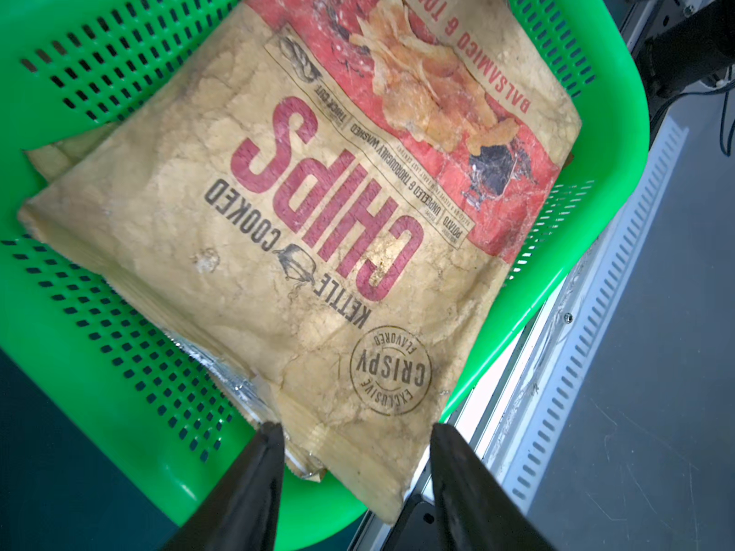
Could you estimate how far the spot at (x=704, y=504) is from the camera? approx. 38.4 centimeters
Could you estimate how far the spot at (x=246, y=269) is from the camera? approx. 14.6 centimeters
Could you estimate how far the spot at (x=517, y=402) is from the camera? approx. 30.5 centimeters
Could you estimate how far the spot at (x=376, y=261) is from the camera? approx. 17.0 centimeters
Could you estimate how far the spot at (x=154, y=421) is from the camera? approx. 13.4 centimeters
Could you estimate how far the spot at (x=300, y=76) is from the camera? approx. 15.8 centimeters
